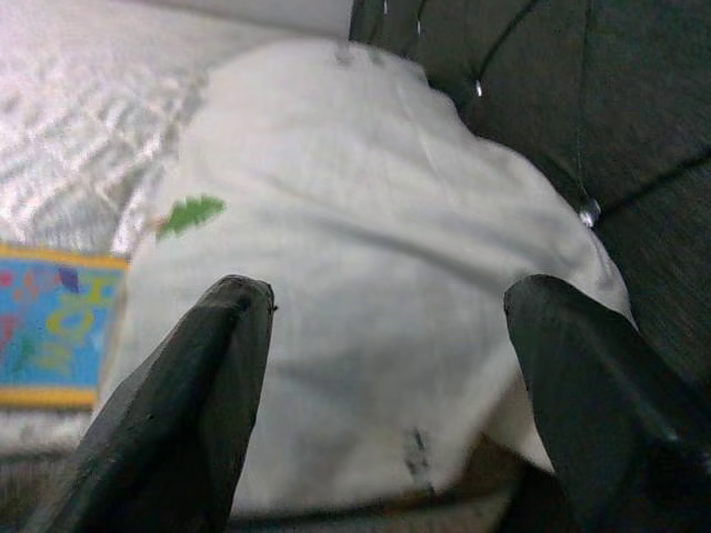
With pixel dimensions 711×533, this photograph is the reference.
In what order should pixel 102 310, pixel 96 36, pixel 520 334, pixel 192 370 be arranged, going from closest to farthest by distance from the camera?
pixel 192 370
pixel 520 334
pixel 102 310
pixel 96 36

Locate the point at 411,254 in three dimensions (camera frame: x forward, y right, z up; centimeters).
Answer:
(25.8, 3.2, 0.4)

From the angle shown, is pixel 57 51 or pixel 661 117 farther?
pixel 57 51

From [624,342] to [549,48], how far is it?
0.385m

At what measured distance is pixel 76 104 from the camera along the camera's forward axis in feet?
2.150

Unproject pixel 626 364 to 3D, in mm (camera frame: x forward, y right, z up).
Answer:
(65, 39, -15)

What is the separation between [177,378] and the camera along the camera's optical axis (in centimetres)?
6.2

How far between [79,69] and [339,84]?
1.966 feet

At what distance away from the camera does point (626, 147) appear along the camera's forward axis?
29.4 centimetres

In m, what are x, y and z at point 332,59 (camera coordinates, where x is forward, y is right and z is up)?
(0.481, -0.025, 0.216)

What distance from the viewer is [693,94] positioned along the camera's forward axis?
0.253 meters

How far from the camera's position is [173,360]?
64mm

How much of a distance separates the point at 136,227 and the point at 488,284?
377 mm

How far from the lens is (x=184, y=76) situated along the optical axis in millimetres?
840

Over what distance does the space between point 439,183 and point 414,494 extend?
22.2 cm

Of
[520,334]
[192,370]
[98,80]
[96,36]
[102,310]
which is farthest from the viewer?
[96,36]

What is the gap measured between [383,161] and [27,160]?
0.454 meters

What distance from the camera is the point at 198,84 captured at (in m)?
0.820

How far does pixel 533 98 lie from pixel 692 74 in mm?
151

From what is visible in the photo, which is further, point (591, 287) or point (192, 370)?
point (591, 287)

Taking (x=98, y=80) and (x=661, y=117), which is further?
(x=98, y=80)

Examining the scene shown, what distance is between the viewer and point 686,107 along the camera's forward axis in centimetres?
25.7

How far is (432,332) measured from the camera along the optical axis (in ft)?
0.845
